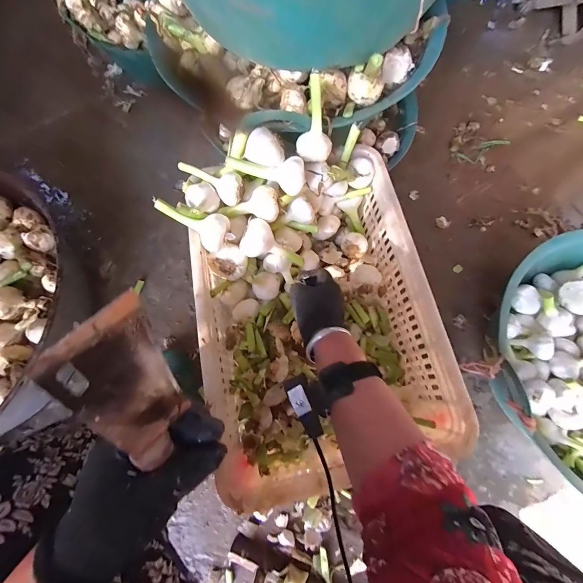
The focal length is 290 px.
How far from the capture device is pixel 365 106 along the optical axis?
0.499 metres

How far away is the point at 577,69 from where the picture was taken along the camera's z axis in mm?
1031

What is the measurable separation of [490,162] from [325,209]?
0.684 m

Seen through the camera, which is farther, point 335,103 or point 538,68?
point 538,68

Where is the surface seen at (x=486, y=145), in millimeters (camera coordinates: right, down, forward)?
(619, -464, 925)

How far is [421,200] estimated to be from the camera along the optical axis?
0.856 metres

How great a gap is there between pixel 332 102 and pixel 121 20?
66.6 centimetres

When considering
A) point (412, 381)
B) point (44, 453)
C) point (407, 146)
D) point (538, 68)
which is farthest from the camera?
point (538, 68)

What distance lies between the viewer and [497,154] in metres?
0.920

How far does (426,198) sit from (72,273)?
3.223 feet

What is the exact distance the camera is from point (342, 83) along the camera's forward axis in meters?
0.483

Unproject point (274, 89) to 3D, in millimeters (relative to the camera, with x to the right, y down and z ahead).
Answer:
(-30, -356, 514)

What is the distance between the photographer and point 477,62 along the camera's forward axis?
1017 millimetres

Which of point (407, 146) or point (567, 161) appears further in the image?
point (567, 161)

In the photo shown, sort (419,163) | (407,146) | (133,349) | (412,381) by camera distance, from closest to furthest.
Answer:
1. (133,349)
2. (412,381)
3. (407,146)
4. (419,163)

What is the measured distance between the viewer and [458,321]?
74.7cm

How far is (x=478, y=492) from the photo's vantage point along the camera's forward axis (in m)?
0.645

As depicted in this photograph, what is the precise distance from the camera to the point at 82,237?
2.516 feet

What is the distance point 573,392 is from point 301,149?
2.250 ft

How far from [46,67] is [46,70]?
12mm

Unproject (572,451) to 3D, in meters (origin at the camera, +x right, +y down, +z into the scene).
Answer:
(0.534, 0.304, 0.554)

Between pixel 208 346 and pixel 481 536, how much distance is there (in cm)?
35.7

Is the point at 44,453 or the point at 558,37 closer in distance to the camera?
the point at 44,453
